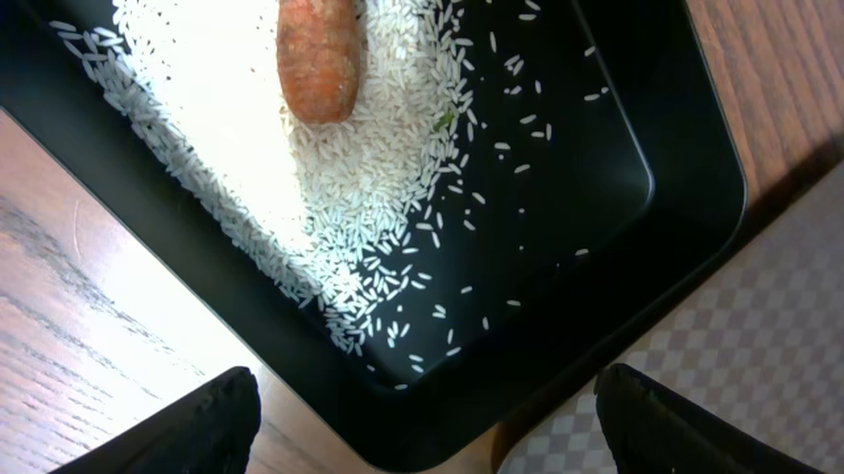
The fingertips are 94 mm off the tabletop.
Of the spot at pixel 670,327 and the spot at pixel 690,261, the spot at pixel 670,327 is lower.
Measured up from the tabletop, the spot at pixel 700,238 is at 28 mm.
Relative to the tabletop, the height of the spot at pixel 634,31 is 15 mm.
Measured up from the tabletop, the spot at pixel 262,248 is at 0 mm.
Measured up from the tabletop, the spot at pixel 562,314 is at 16 mm.
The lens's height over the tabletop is 173 mm.
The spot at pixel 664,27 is 27 mm above the tabletop.
